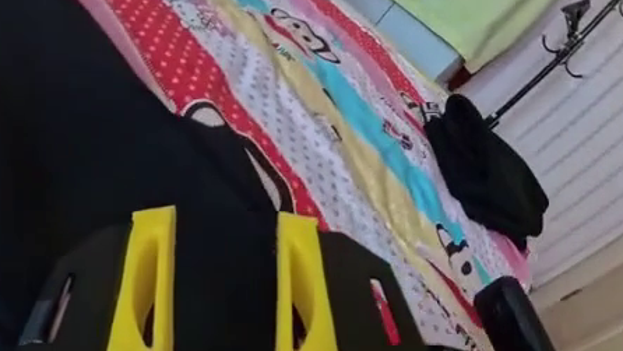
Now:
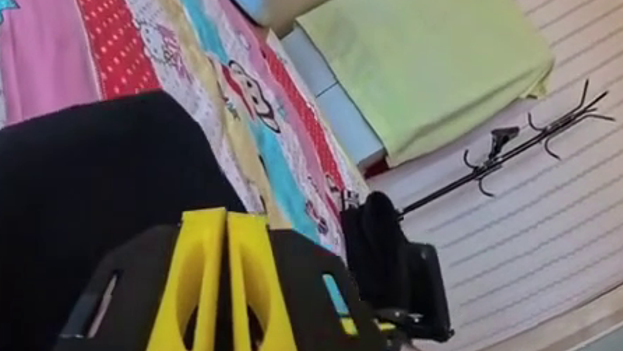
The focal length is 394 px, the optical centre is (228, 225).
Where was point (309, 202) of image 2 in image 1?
[386, 121]
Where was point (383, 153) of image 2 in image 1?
[460, 61]
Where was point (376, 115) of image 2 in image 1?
[442, 24]
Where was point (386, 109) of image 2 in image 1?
[450, 16]
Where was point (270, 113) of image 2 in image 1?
[325, 47]
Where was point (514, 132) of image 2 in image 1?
[585, 4]
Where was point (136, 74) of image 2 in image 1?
[178, 46]
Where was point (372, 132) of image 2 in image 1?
[443, 42]
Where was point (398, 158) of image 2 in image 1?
[478, 62]
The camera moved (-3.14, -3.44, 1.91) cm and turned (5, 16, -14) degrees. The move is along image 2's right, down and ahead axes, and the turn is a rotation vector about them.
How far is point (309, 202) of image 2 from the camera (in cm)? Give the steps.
In image 1: (386, 121)
Lens distortion: too large to triangulate
Estimated depth ≈ 77.7 cm
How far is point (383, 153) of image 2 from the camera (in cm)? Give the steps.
In image 1: (460, 61)
Lens distortion: too large to triangulate
Estimated depth ≈ 205.4 cm
